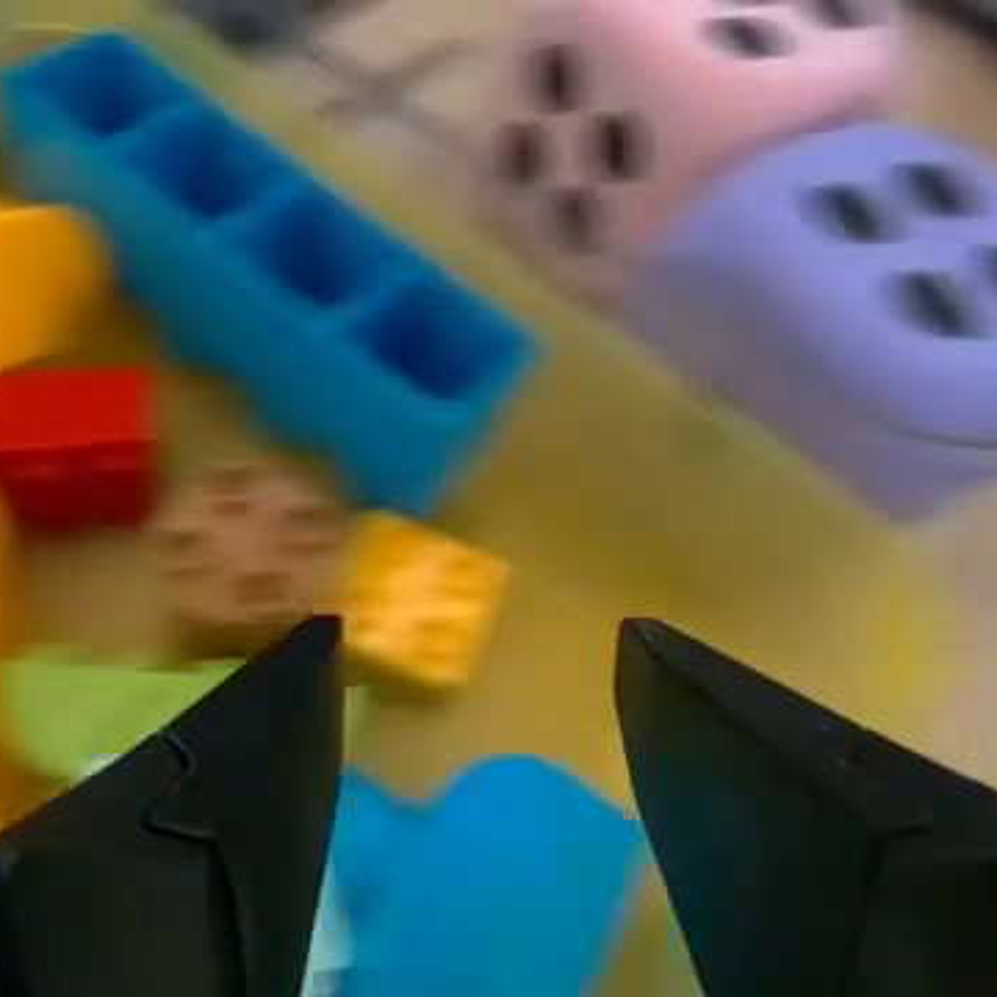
Rejecting the object shown lower in the frame, which of the small yellow block at [422, 591] or the long blue block at [300, 303] would be chosen? -> the long blue block
If the photo were mistakenly rotated 180 degrees and then flipped left-to-right, which side of centre would the long blue block at [300, 303] be on, right or left? -> left
